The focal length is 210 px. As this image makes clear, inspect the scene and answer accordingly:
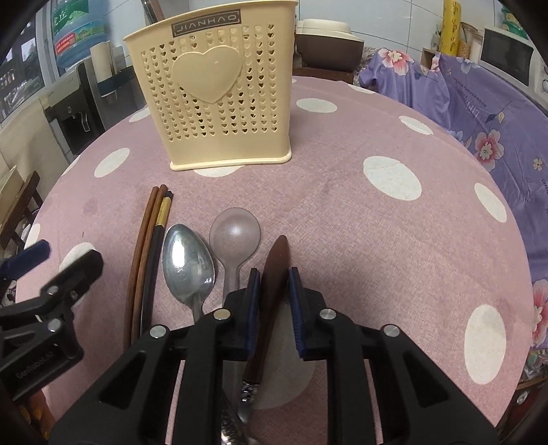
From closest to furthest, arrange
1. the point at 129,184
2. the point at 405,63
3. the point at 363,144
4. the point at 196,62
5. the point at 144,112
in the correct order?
the point at 196,62
the point at 129,184
the point at 363,144
the point at 144,112
the point at 405,63

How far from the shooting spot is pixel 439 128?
0.957ft

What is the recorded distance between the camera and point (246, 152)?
19.8 cm

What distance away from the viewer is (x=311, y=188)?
18.1 cm

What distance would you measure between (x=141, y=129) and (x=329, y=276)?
387 millimetres

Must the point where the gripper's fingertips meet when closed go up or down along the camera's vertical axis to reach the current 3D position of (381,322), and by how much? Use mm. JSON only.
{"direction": "down", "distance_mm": 27}

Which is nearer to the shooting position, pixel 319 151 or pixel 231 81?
pixel 231 81

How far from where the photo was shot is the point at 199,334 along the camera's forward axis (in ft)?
0.209

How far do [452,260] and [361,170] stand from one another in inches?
4.97

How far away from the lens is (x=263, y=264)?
13.8cm

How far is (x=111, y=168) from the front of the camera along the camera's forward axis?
0.757 feet

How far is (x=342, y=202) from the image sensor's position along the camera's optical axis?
171 millimetres

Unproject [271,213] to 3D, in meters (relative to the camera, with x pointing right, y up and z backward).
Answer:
(-0.002, 0.006, -0.166)

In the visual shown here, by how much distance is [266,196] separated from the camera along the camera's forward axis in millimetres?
178

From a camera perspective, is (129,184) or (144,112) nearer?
(129,184)

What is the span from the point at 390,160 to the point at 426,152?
8.6cm

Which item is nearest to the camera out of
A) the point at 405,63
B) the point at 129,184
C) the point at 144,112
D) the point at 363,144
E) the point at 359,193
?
the point at 359,193

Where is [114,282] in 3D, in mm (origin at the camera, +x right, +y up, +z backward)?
(-127, -49, -127)

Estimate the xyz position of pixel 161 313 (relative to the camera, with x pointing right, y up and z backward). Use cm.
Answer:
(-7.4, -6.1, -11.6)

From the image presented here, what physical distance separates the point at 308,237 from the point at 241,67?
140 millimetres

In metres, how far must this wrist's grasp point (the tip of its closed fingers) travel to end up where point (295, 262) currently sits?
0.019

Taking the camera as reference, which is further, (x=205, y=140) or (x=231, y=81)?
(x=205, y=140)

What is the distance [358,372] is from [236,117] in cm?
19.0

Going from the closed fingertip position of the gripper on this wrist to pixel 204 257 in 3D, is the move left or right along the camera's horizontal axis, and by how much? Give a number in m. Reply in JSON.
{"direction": "left", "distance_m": 0.044}

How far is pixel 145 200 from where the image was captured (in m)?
0.183

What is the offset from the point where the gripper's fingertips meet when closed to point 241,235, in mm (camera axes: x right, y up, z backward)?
(-23, 27, -13)

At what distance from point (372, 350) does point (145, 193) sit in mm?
226
